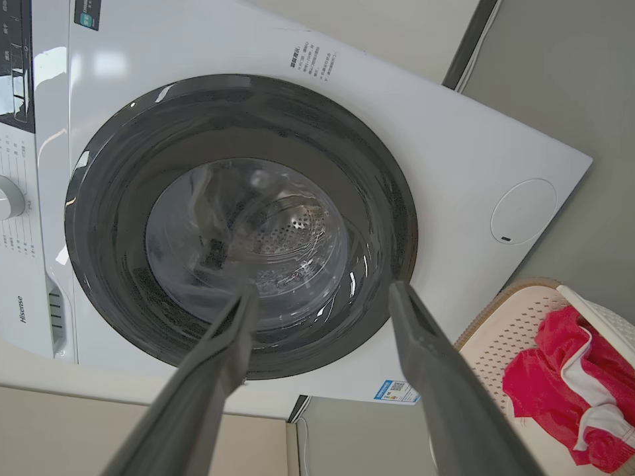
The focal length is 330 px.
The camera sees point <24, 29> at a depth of 32.2 centimetres.
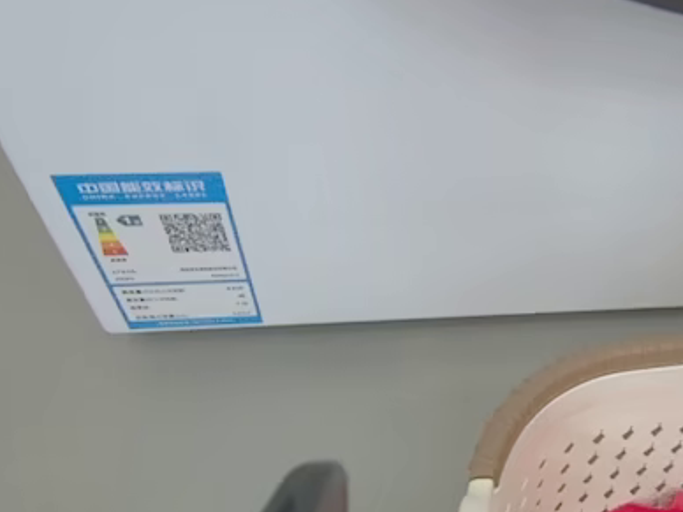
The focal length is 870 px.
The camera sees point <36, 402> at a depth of 48.4 centimetres.
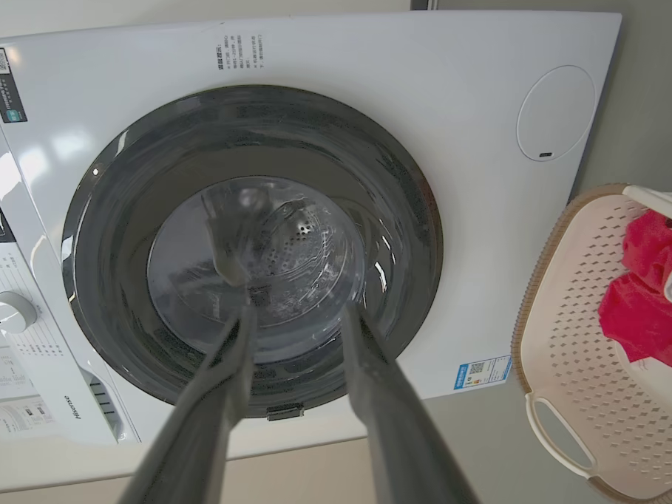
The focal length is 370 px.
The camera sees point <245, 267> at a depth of 50.1 centimetres.
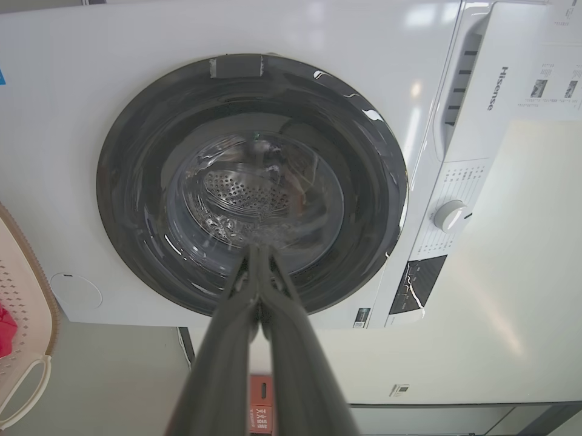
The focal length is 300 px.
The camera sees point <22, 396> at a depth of 37.9 centimetres.
